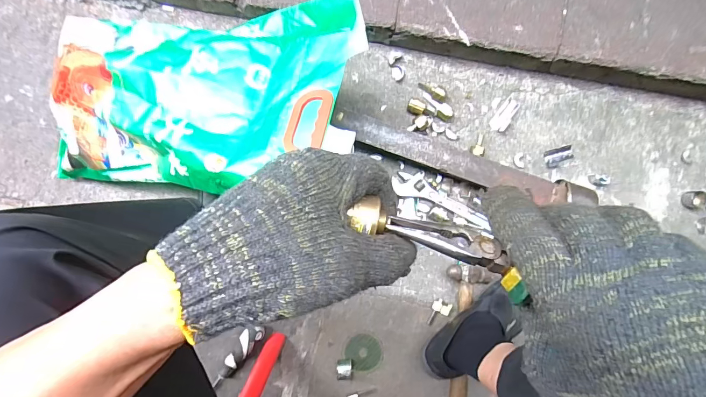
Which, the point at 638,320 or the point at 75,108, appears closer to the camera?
the point at 638,320

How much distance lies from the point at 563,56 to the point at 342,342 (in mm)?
673

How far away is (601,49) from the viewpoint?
706mm

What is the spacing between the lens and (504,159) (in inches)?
30.18

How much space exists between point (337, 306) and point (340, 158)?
540 mm

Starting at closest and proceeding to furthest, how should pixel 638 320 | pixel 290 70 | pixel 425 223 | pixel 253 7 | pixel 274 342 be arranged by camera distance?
pixel 638 320 → pixel 425 223 → pixel 290 70 → pixel 274 342 → pixel 253 7

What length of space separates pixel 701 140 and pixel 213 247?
999 mm

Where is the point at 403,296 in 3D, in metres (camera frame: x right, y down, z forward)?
(0.094, 0.182, 0.707)

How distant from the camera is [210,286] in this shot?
16.1 cm

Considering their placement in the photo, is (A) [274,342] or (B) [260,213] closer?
(B) [260,213]

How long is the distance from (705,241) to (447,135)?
0.554m

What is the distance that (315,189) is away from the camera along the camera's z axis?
18.1 centimetres

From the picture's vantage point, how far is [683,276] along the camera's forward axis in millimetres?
169

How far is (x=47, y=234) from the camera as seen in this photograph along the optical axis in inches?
9.93

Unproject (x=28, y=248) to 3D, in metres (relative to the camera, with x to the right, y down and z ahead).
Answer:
(-0.203, 0.031, 0.237)

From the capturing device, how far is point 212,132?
0.535m

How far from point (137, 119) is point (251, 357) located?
439 millimetres

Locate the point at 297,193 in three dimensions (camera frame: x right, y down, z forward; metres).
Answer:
(-0.026, -0.002, 0.178)

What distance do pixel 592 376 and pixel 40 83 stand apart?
103.3 centimetres

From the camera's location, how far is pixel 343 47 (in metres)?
0.522

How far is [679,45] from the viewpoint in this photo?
70.6 cm

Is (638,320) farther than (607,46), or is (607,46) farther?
(607,46)

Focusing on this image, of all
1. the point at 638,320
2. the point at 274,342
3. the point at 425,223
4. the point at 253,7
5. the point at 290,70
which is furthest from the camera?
the point at 253,7
